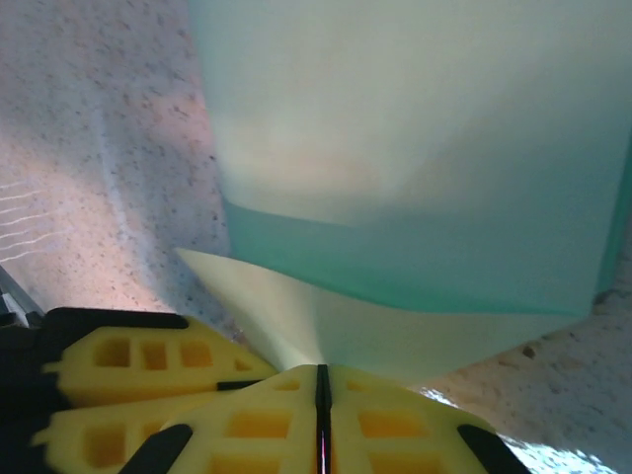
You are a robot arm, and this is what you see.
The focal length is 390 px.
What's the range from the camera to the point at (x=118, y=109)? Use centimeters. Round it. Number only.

14

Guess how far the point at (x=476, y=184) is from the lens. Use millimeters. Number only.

66

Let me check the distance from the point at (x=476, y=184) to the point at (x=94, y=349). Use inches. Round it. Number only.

4

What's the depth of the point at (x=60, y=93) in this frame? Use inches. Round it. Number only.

7

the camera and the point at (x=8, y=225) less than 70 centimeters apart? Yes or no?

yes

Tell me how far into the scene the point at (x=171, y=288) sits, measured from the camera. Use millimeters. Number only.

166

